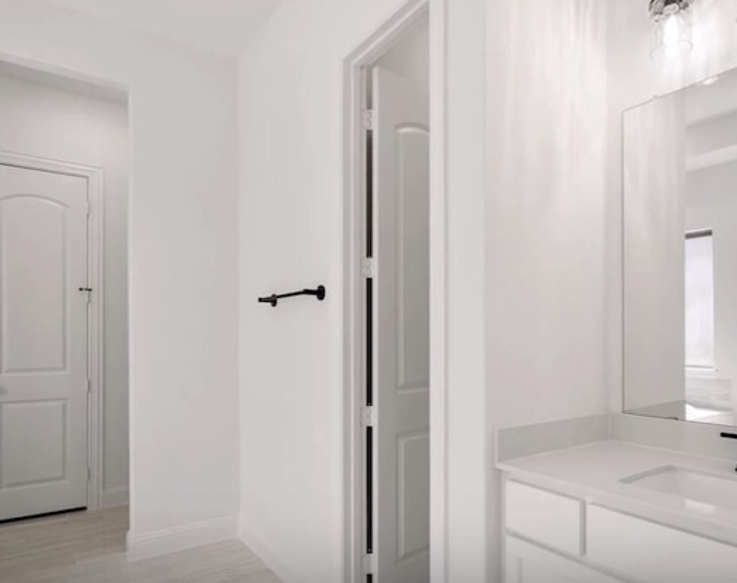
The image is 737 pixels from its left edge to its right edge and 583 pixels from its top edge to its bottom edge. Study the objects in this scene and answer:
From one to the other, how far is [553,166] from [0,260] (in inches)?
122

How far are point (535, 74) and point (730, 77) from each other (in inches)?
20.2

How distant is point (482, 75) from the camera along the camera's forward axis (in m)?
1.53

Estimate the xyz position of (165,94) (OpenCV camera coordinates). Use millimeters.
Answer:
(-1066, -1032, 2927)

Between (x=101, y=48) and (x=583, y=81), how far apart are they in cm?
228

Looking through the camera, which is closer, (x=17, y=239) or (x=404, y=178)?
(x=404, y=178)

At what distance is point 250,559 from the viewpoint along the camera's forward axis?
111 inches

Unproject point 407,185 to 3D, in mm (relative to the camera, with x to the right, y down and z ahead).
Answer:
(162, -447, 2396)

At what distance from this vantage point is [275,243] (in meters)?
2.71

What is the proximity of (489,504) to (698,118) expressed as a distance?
123 cm

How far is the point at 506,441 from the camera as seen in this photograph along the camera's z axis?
1.56 meters

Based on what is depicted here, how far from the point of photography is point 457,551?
1.62m

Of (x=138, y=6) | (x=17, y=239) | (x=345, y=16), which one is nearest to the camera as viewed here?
(x=345, y=16)

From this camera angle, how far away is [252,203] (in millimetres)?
2947

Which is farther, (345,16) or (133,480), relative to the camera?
(133,480)

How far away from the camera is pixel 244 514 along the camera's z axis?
305 cm

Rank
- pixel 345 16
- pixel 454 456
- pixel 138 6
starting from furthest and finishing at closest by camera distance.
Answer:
pixel 138 6
pixel 345 16
pixel 454 456

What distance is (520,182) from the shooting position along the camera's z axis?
5.29 feet

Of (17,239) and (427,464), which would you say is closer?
(427,464)

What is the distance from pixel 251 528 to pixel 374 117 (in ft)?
7.02

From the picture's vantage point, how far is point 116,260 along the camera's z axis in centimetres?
363

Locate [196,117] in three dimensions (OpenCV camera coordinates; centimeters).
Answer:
(-93, -94, 302)

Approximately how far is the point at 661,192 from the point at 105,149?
3232 millimetres
